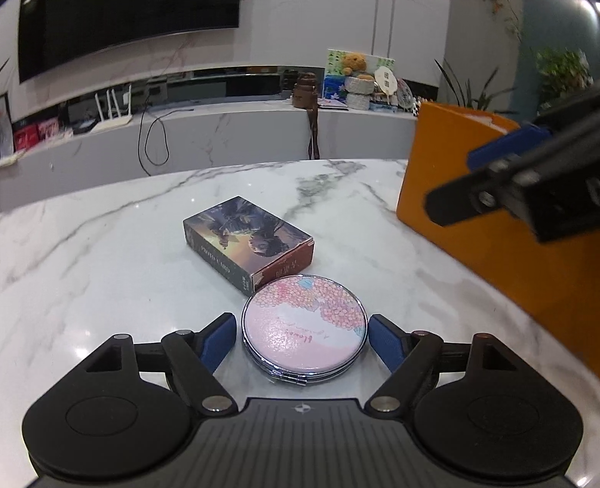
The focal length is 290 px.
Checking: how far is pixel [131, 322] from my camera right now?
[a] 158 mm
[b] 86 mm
a
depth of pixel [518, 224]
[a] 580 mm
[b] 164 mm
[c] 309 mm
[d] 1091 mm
b
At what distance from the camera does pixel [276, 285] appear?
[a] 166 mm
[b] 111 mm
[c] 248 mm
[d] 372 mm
a
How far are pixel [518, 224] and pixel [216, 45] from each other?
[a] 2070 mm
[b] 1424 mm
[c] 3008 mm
b
